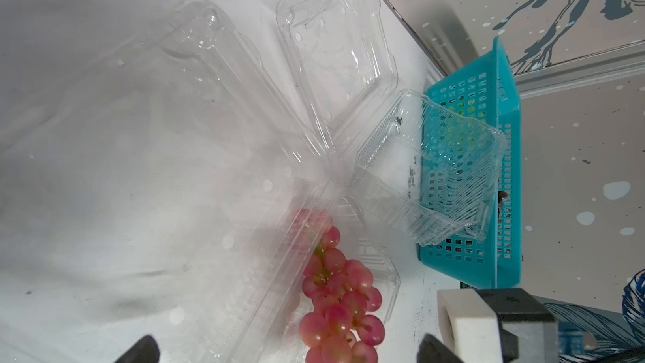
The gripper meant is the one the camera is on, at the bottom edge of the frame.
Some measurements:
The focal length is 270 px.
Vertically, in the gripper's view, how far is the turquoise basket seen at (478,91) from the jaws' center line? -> up by 4.1 cm
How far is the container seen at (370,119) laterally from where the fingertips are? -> right by 10.6 cm
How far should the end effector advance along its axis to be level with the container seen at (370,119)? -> around 27.6 cm
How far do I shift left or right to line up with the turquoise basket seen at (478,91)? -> right by 27.4 cm
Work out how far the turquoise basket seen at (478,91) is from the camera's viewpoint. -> around 37.8 cm
